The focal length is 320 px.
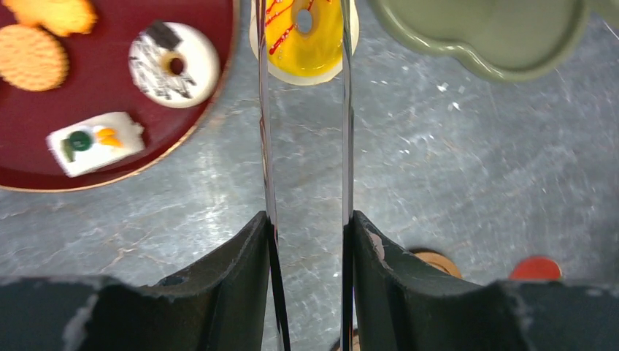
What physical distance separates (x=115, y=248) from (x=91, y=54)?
0.173 meters

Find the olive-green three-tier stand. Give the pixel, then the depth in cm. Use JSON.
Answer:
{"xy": [496, 36], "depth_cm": 32.3}

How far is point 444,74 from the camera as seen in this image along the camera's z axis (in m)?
0.326

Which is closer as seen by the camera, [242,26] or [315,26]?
[315,26]

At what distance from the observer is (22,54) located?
239 mm

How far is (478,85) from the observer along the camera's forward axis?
33.5cm

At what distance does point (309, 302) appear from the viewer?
34.0 centimetres

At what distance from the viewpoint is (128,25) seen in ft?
0.864

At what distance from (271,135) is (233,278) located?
0.239 meters

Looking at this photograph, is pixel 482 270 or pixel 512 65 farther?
pixel 482 270

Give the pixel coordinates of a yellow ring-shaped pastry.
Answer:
(306, 36)

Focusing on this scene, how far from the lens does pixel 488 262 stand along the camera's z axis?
375mm

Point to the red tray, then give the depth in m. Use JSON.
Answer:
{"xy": [44, 161], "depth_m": 0.268}

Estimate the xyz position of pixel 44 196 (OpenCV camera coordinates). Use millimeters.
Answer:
(-238, 17, 276)

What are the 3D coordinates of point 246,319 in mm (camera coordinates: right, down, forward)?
(-18, 38, 83)

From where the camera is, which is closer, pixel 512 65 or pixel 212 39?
pixel 212 39

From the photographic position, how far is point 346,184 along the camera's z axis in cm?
32.4

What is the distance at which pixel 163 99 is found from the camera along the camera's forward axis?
0.253 metres
